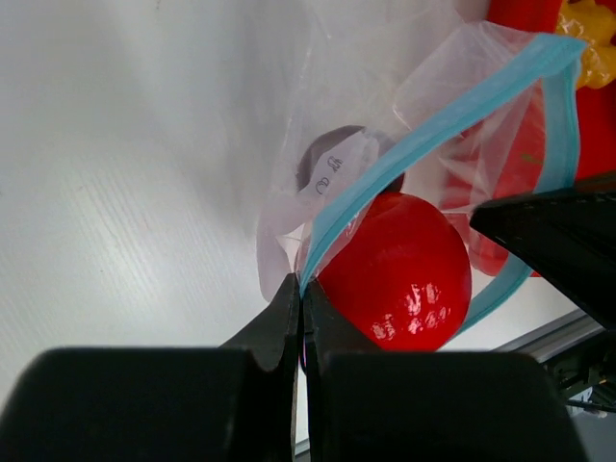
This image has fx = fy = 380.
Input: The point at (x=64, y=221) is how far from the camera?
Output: 25.3 centimeters.
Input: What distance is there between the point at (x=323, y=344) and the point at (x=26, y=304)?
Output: 27.2 centimeters.
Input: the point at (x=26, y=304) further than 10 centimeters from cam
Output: Yes.
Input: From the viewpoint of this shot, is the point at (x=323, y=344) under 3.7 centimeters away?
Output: No.
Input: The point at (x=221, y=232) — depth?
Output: 28.8 centimeters.
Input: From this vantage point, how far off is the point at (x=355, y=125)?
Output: 29.6 centimeters.
